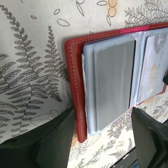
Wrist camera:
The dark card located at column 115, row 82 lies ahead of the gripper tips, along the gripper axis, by 2.8cm.
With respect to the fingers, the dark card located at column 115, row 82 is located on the right.
